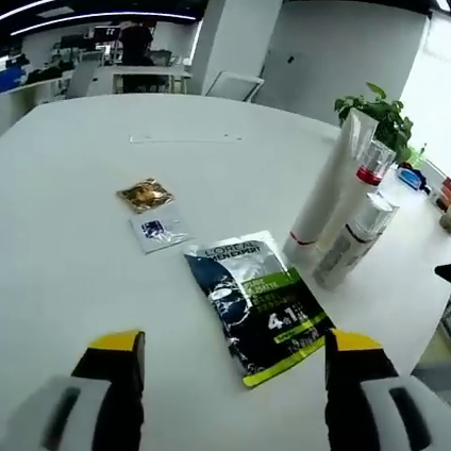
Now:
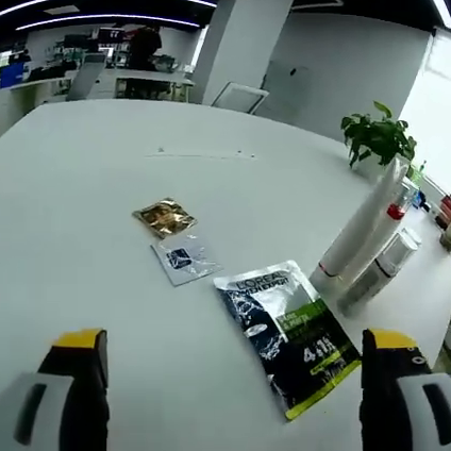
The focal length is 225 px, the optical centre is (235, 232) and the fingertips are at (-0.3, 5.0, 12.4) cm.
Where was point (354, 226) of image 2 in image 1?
[320, 187]
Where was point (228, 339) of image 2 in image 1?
[192, 304]
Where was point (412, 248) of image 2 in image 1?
[384, 210]
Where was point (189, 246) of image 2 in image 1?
[164, 218]
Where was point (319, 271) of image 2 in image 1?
[292, 240]
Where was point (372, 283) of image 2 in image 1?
[344, 250]
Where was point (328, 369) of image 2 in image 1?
[296, 338]
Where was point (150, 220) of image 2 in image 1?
[130, 197]
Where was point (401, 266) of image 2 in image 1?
[378, 231]
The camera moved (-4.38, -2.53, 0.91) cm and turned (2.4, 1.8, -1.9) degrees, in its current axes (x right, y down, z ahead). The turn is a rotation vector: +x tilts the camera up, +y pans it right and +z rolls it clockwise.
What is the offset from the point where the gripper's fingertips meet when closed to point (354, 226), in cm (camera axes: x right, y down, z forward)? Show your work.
In image 1: (320, 187)
Lens distortion: too large to triangulate
Depth by eye: about 20.6 cm
Right of the camera: about 12.1 cm
Down from the camera: about -0.6 cm
Offset = (right, down, depth) - fingertips = (12.1, -0.6, 20.6) - (-0.3, 5.0, 12.4) = (12.4, -5.6, 8.2) cm
Between the fingers? no
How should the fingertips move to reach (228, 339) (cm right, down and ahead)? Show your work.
In image 1: (192, 304)
Lens distortion: small
Corrected for the turn = (192, 304) rotated by (-2.4, -1.8, 1.9) degrees = (181, 313)
Parallax in x = 181 - 228 = -47 px
Pixels from centre = 181 - 235 = -54 px
Depth = (focal length * move right - pixels from centre * move ahead) / parallax = (225 * (-4.38) - (-54) * 0.91) / (-47) = (-985.5 - (-49.14)) / (-47) = -936.36 / (-47) = 19.9 cm
Right of the camera: about -0.7 cm
Down from the camera: about 10.4 cm
Offset = (right, down, depth) - fingertips = (-0.7, 10.4, 19.9) - (-0.3, 5.0, 12.4) = (-0.4, 5.4, 7.5) cm
Between the fingers? no
